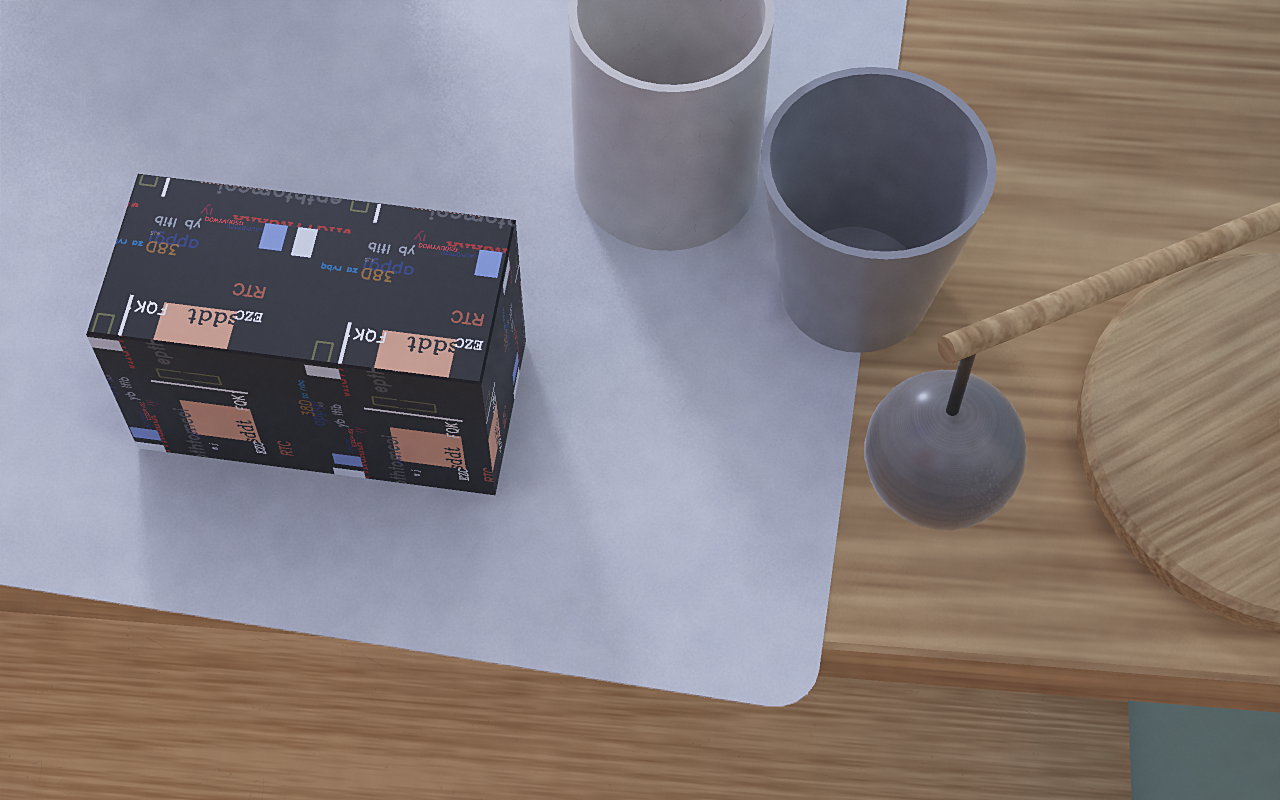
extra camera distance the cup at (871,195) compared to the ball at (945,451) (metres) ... 0.226
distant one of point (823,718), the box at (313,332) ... point (823,718)
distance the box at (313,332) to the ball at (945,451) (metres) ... 0.226
